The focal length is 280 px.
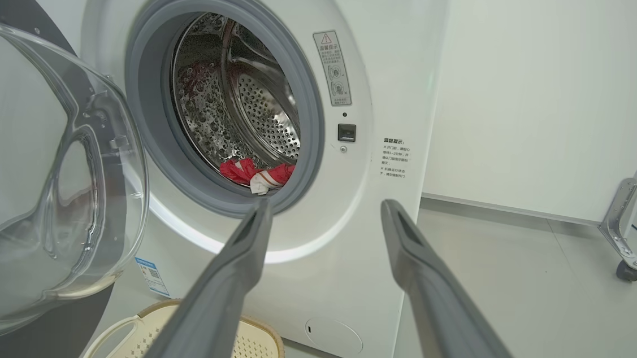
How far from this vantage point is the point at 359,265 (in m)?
0.376

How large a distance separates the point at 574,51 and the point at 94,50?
931 mm

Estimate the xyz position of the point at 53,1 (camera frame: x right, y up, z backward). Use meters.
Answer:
(-0.350, 0.235, -0.344)

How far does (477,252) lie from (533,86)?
451 mm

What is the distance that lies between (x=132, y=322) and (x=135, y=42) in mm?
416

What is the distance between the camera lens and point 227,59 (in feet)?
2.229

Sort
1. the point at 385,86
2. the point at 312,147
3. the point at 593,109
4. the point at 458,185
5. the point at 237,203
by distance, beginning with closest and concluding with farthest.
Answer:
1. the point at 385,86
2. the point at 312,147
3. the point at 237,203
4. the point at 593,109
5. the point at 458,185

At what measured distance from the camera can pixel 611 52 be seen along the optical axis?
584mm

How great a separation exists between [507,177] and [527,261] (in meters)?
0.236

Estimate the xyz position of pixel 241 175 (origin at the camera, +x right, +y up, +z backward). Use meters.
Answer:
(-0.135, 0.005, -0.490)

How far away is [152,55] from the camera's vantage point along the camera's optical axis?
381mm

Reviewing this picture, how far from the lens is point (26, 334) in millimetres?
225

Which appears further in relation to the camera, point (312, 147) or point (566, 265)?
point (566, 265)

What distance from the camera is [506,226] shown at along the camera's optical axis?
2.864 ft

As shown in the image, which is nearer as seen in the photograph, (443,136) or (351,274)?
(351,274)

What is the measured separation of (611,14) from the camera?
555 millimetres

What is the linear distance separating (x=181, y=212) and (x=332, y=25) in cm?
38.3

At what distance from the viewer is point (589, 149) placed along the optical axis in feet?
2.278

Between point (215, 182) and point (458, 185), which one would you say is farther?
point (458, 185)

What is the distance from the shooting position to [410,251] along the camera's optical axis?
0.262 feet

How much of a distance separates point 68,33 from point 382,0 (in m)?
0.420

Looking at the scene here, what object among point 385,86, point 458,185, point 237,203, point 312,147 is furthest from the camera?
point 458,185

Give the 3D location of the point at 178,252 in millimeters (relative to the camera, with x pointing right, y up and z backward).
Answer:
(-255, -133, -502)
